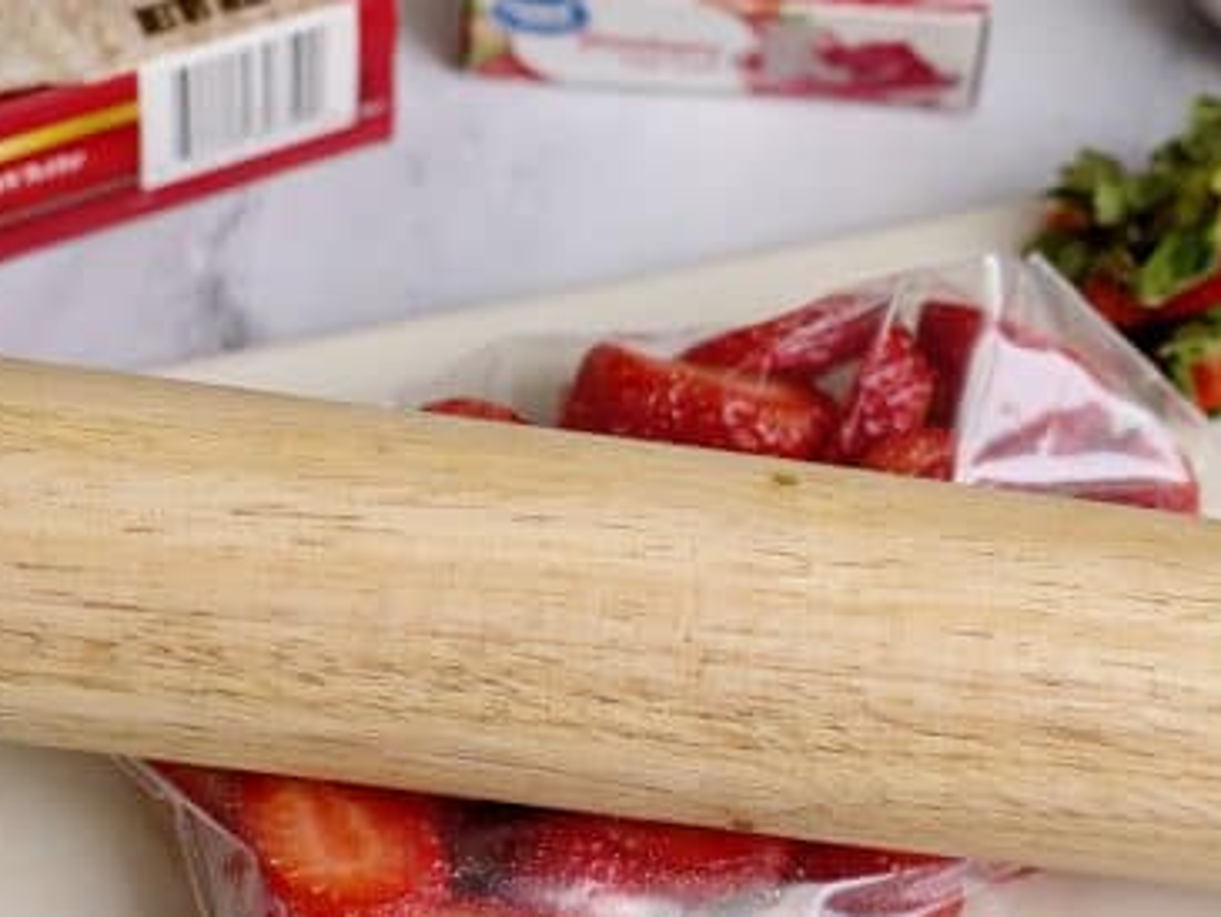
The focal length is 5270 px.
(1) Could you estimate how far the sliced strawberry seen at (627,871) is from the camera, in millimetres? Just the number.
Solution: 725
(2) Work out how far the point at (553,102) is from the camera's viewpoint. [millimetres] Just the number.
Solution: 876
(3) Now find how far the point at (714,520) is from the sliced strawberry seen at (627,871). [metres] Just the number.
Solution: 0.051
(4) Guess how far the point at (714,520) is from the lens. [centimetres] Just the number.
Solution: 71.6
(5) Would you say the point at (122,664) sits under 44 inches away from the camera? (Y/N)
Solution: Y.
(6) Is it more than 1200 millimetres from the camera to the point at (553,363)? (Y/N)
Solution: N.
